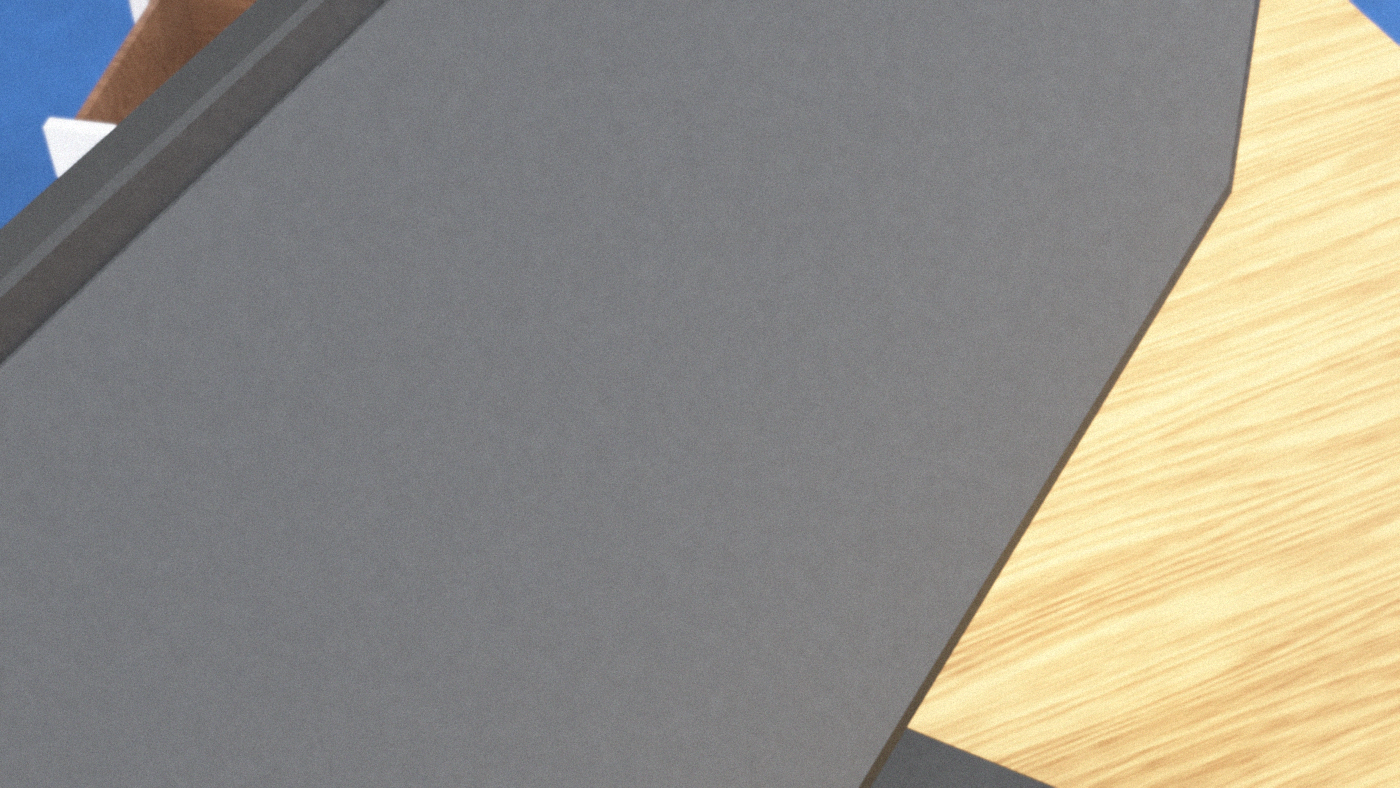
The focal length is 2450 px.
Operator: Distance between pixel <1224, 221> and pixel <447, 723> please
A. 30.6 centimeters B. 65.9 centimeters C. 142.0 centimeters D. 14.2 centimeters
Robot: B. 65.9 centimeters
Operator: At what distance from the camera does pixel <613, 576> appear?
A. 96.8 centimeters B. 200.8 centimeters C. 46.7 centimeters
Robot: C. 46.7 centimeters
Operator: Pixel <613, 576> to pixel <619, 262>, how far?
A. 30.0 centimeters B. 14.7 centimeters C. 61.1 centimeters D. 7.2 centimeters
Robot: D. 7.2 centimeters
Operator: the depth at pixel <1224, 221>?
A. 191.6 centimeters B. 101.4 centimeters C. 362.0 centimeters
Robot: B. 101.4 centimeters
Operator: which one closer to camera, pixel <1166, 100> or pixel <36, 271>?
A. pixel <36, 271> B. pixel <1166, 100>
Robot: A. pixel <36, 271>
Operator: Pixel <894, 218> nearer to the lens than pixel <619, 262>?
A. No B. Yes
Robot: A. No
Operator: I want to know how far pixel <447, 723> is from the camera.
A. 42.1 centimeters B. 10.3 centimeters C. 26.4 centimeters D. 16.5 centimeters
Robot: A. 42.1 centimeters
